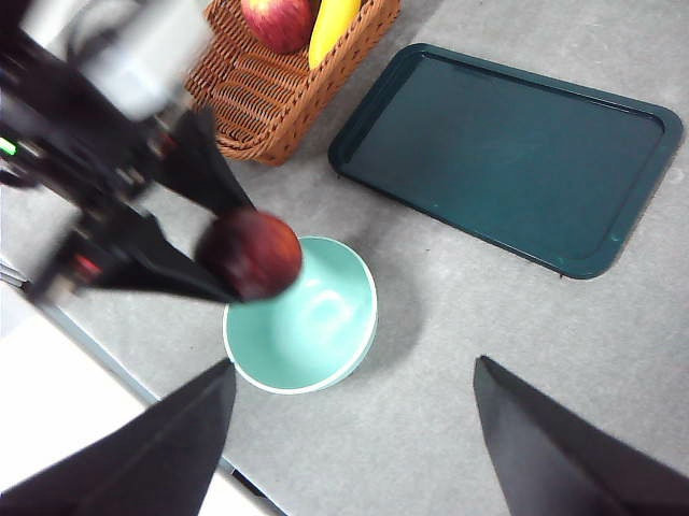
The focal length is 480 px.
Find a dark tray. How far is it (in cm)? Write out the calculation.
Location: (507, 149)
Endpoints: (372, 85), (646, 206)
Size in the image = √((646 − 372)² + (206 − 85)²) = 300 px
Physical size ≈ 27.1 cm
Distance = focal length × physical size ÷ size in the image = 480 × 27.1 ÷ 300 = 43.4 cm
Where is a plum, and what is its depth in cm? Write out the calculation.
Location: (252, 253)
Endpoints: (216, 221), (289, 284)
Size in the image = √((289 − 216)² + (284 − 221)²) = 96 px
Physical size ≈ 5.4 cm
Distance = focal length × physical size ÷ size in the image = 480 × 5.4 ÷ 96 = 27.0 cm
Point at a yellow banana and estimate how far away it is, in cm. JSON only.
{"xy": [331, 25], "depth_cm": 47.0}
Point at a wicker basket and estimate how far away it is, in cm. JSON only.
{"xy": [269, 90], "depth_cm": 52.6}
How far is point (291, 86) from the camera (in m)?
0.520
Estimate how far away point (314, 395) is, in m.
0.381
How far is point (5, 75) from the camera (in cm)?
19.3
